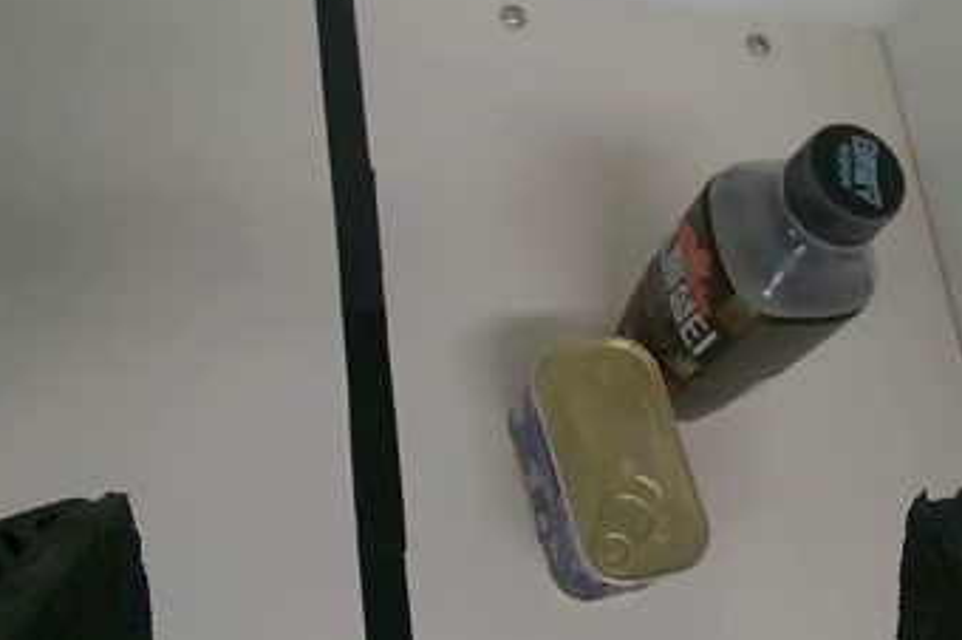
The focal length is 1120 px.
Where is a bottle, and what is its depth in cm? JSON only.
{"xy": [762, 270], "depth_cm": 39.8}
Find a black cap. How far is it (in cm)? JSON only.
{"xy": [844, 176], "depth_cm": 37.5}
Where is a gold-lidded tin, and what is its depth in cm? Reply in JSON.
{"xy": [618, 511], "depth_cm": 43.6}
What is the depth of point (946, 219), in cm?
60.5
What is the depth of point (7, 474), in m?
0.409
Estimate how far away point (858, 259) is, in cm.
40.1
